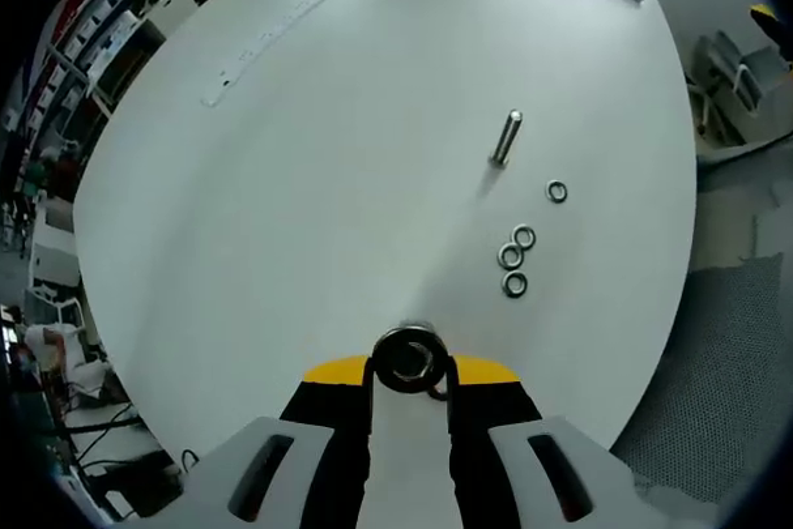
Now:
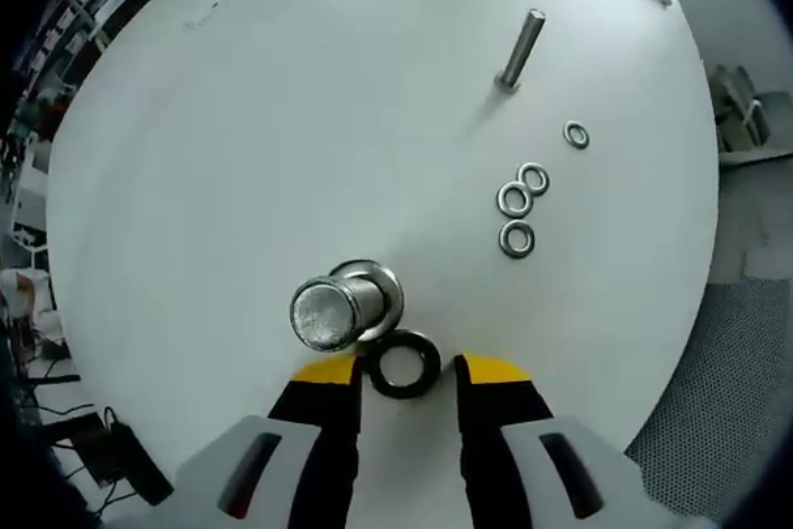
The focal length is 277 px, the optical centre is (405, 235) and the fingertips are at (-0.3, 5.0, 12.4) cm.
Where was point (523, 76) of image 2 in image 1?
[510, 153]
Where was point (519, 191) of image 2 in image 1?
[513, 249]
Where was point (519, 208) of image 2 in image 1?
[514, 261]
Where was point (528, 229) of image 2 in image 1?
[522, 276]
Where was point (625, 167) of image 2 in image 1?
[600, 209]
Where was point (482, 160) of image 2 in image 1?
[484, 229]
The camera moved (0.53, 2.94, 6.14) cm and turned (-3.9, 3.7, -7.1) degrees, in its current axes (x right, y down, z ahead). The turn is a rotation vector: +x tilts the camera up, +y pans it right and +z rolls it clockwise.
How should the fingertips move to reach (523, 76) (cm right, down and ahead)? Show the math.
Same point in image 1: (510, 153)
Lens distortion: too large to triangulate
Estimated depth ~ 15.2 cm
Right of the camera ~ 7.9 cm
Down from the camera ~ -10.7 cm
Offset = (right, down, depth) - fingertips = (7.9, -10.7, 15.2) - (-0.3, 5.0, 12.4) = (8.2, -15.7, 2.8) cm
Between the fingers? no
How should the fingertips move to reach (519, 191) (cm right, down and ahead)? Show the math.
Same point in image 1: (513, 249)
Lens distortion: too large to triangulate
Estimated depth ~ 13.7 cm
Right of the camera ~ 6.0 cm
Down from the camera ~ -2.4 cm
Offset = (right, down, depth) - fingertips = (6.0, -2.4, 13.7) - (-0.3, 5.0, 12.4) = (6.3, -7.4, 1.3) cm
Between the fingers? no
